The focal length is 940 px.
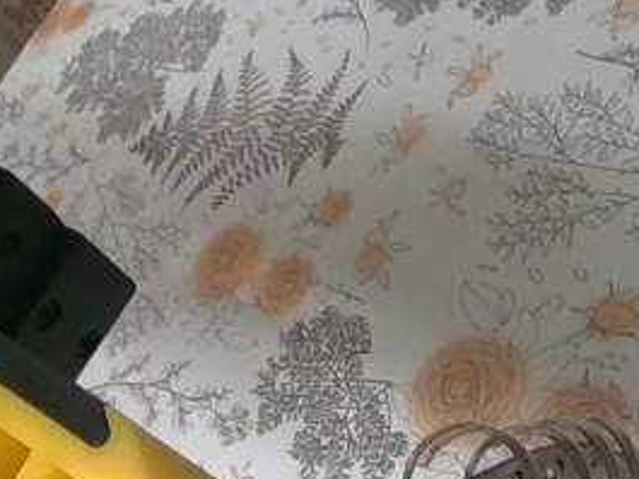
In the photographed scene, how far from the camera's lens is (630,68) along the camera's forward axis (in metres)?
0.368

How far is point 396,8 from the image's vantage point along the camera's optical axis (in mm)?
469

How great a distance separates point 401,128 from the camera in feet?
1.376

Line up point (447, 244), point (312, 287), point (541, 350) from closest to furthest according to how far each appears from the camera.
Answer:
point (541, 350) < point (447, 244) < point (312, 287)

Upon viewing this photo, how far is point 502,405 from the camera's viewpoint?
0.318 m

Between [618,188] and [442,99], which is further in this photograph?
[442,99]

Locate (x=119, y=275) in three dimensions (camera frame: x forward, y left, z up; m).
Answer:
(0.189, 0.041, -0.007)

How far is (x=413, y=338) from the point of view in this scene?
35.3cm

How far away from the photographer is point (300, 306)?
0.394m

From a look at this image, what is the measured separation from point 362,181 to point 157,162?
0.480 ft

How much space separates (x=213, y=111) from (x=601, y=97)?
21.5cm

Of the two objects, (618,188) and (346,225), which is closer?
(618,188)

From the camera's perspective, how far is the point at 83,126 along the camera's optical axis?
58.9 cm

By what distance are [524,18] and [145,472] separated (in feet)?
1.095

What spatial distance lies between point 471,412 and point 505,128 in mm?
121

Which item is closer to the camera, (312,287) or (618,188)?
(618,188)

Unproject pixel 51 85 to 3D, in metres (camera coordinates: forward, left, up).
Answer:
(0.648, 0.187, 0.109)

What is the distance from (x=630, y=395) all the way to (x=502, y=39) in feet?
0.580

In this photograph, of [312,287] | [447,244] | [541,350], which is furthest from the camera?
[312,287]

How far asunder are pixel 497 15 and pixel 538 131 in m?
0.074

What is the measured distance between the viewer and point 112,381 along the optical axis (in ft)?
1.432

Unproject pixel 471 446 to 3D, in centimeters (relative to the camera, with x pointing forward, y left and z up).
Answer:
(31.6, -4.9, -6.8)

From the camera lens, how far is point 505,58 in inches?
16.05
